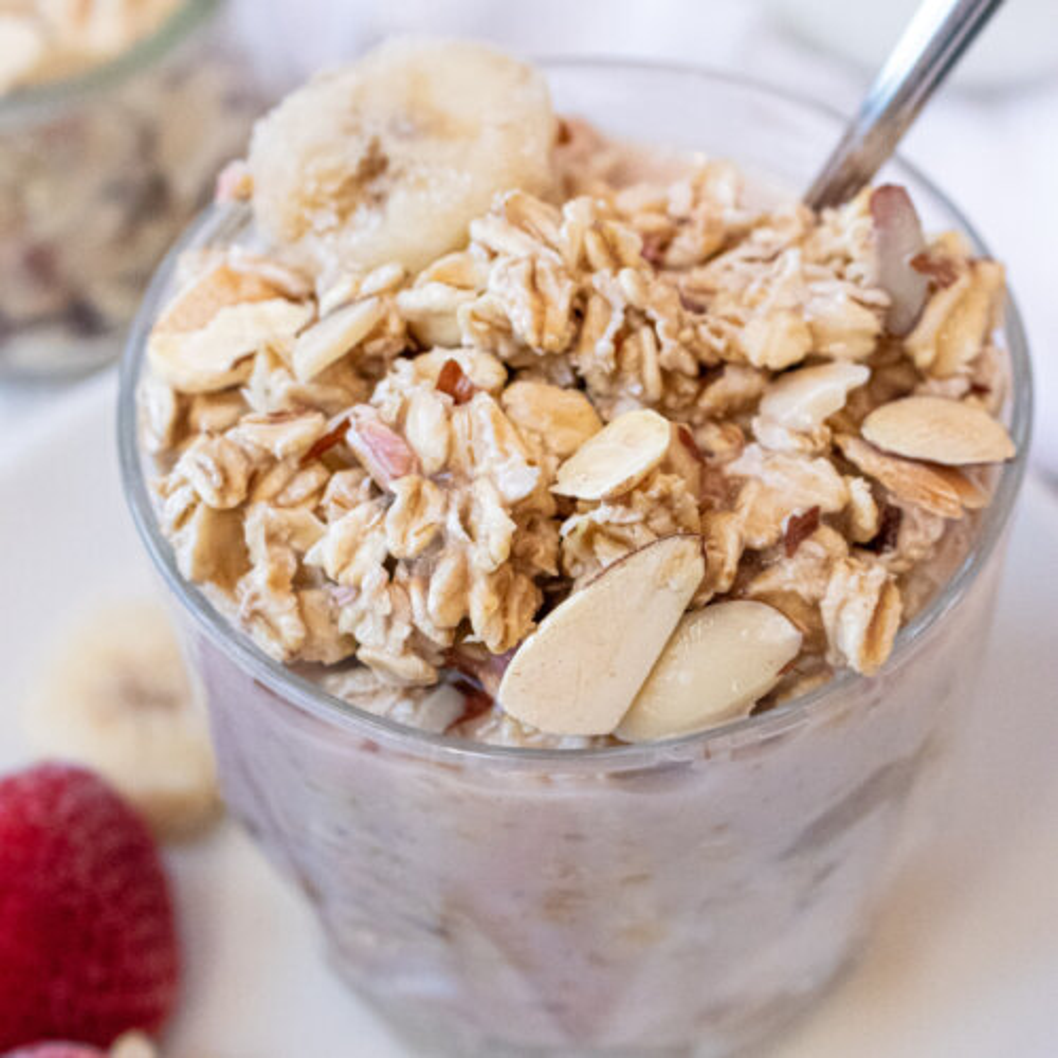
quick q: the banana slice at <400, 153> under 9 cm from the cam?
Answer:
No.
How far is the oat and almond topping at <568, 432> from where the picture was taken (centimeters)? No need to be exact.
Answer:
Roughly 21 cm.
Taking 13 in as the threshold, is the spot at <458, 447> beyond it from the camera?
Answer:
No.
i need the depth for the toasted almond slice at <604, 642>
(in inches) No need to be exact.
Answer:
Roughly 8 in.
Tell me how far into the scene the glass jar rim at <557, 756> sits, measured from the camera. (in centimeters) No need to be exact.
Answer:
Roughly 20 cm.
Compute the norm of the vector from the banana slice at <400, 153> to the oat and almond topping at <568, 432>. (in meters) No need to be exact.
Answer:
Roughly 0.04 m.
